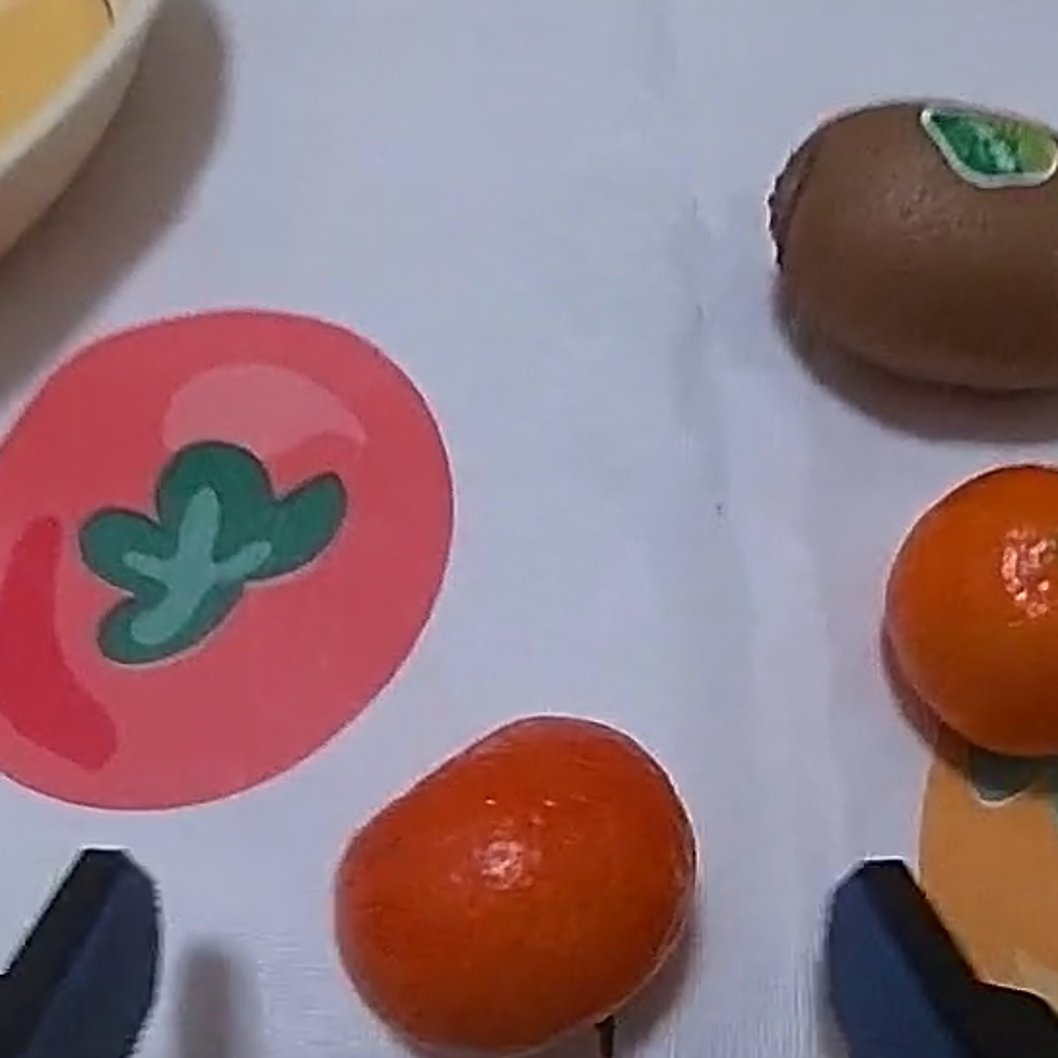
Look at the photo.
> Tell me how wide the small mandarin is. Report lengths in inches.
Around 1.5 inches, I'd say.
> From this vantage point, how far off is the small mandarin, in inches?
The depth is 4.4 inches.
